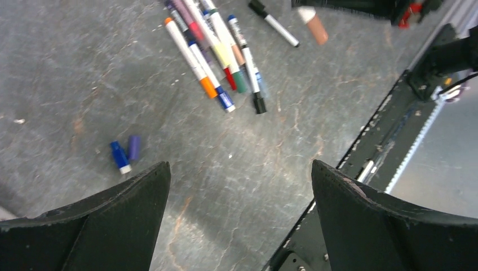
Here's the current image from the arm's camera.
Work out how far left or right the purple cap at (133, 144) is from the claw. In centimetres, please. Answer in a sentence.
The sideways correction needed to align the end effector with the purple cap at (133, 144) is 13.6 cm to the left.
